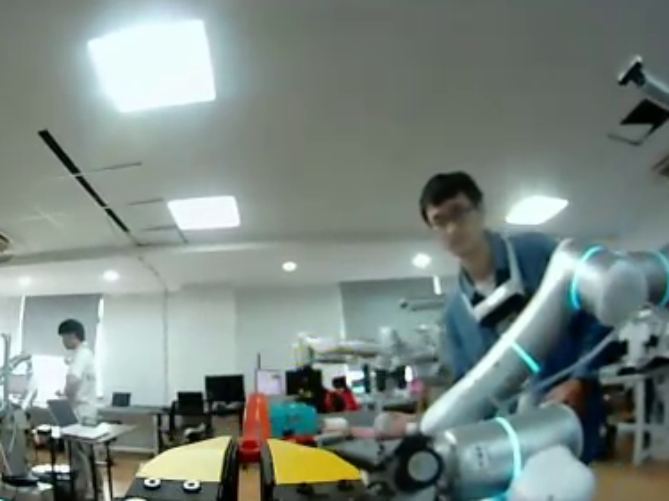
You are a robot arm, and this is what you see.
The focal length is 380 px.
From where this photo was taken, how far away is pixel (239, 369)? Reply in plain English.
From the viewpoint of this photo, pixel (239, 369) is 455 cm away.
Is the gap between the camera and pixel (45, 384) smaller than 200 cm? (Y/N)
N
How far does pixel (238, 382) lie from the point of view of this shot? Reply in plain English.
Measured from the camera, pixel (238, 382) is 438 cm away.
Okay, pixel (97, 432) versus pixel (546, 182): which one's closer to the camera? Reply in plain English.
Out of pixel (97, 432) and pixel (546, 182), closest to the camera is pixel (97, 432).
